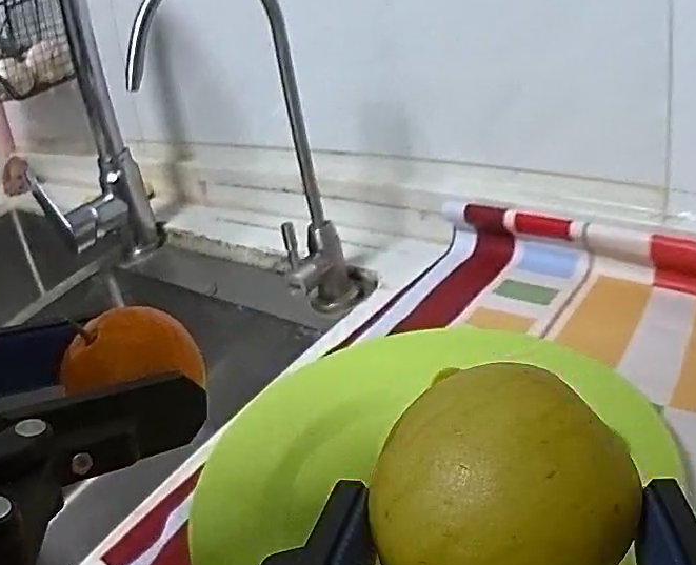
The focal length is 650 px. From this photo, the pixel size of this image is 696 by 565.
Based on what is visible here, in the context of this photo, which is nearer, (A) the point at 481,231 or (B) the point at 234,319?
(A) the point at 481,231

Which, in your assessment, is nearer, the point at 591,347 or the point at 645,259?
the point at 591,347

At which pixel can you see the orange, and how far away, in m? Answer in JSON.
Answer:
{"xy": [134, 348], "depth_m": 0.160}

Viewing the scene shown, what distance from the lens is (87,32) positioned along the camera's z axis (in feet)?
1.80

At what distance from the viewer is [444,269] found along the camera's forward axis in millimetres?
464

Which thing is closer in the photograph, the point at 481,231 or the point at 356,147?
the point at 481,231

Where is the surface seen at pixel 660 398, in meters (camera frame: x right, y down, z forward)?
(0.160, 0.060, 0.304)

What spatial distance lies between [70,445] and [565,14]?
14.27 inches

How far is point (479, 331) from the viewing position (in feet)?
1.17

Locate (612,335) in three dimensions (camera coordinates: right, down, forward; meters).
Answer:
(0.155, 0.031, 0.359)

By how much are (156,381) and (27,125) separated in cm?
101.1

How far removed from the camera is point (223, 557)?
0.26m

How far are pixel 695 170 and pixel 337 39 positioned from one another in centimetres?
28.6

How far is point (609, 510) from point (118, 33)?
2.399 ft

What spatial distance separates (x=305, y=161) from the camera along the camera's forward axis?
43.6cm

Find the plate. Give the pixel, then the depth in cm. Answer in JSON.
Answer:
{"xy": [259, 481], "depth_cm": 30.0}

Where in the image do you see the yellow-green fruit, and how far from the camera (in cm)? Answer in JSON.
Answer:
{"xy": [504, 508], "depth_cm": 9.5}

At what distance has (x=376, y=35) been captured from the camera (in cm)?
46.3

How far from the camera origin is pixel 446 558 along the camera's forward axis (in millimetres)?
96

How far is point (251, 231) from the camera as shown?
599mm
